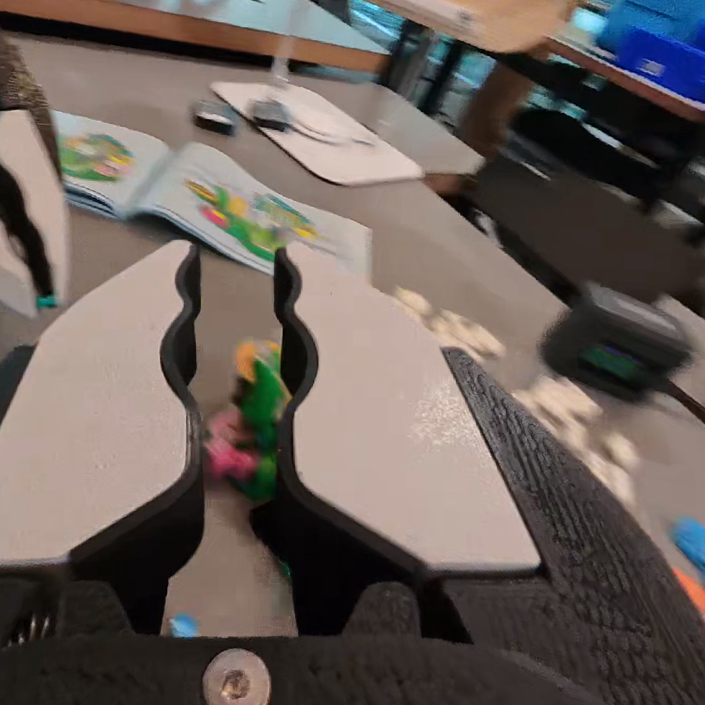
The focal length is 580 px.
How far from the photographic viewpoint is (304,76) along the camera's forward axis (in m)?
0.783

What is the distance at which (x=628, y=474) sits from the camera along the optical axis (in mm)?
411

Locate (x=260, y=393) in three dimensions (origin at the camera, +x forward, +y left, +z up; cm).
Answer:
(26.5, 4.5, -1.8)

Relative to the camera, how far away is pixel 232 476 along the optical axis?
270mm

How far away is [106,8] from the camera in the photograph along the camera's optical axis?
0.573 metres

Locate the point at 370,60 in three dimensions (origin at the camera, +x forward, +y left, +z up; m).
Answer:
(0.856, -0.020, 0.447)

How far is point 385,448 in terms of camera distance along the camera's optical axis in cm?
8.1

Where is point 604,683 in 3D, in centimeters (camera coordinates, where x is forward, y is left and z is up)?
(6.3, -2.2, -3.0)

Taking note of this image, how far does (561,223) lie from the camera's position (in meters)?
0.667

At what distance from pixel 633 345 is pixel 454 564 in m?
0.410

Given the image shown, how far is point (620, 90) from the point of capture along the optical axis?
5.784ft

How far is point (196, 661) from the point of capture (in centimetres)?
5.3

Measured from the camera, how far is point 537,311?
530 millimetres
